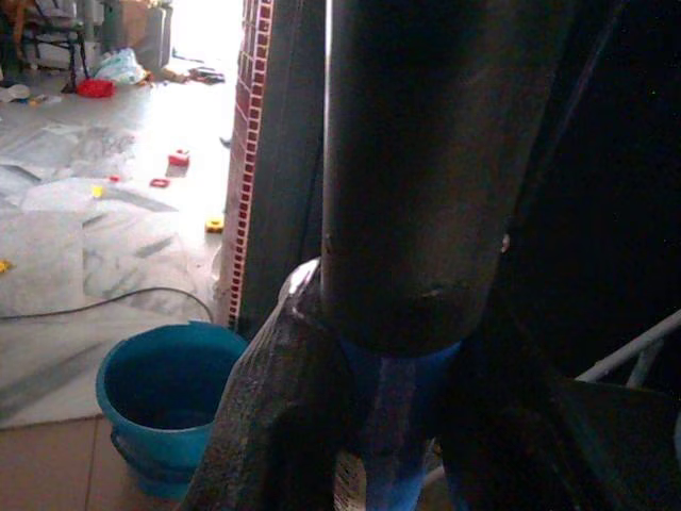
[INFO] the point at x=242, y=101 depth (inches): 31
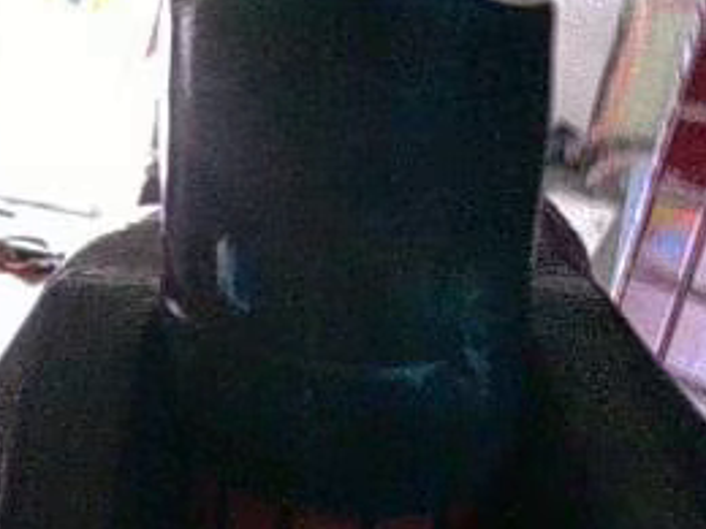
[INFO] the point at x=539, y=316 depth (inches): 3
